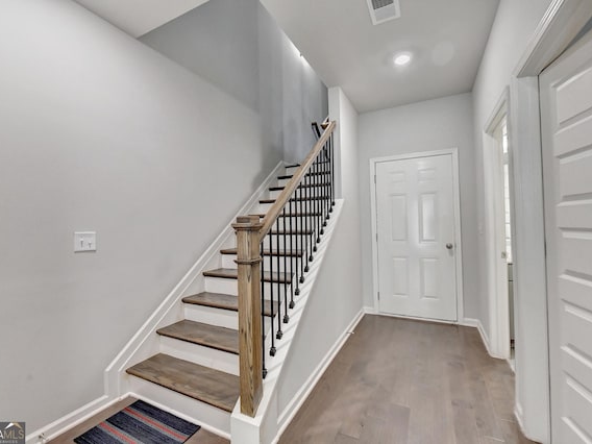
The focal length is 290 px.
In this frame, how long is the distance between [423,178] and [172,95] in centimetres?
281

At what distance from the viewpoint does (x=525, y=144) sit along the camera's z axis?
5.18 feet

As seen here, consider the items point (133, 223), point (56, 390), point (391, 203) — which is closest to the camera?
point (56, 390)

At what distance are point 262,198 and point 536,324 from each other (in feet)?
8.79

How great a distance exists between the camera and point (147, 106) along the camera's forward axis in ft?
7.17

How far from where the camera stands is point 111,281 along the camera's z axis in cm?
193

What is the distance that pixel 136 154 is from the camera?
6.87 ft

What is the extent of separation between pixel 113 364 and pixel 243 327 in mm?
1121

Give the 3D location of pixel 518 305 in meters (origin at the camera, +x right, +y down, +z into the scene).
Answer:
(1.26, 0.48, 1.65)

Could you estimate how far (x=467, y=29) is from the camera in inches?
86.5

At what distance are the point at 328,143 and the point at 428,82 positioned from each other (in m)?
1.19

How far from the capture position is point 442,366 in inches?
94.4

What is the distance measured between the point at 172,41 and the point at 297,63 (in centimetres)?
259

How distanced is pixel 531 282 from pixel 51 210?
268 centimetres

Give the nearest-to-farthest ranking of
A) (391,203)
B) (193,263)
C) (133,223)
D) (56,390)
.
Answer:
(56,390), (133,223), (193,263), (391,203)

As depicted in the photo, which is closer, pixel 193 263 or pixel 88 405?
pixel 88 405

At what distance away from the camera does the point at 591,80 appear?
3.82 feet

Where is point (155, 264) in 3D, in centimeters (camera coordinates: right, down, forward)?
(-109, 33, 223)

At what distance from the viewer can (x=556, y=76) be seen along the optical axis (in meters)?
1.42

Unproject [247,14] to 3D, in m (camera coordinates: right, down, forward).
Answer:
(-0.57, -2.45, 3.39)

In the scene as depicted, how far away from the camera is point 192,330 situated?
84.5 inches

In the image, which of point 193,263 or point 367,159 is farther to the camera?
point 367,159

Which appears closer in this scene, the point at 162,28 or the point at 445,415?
the point at 445,415
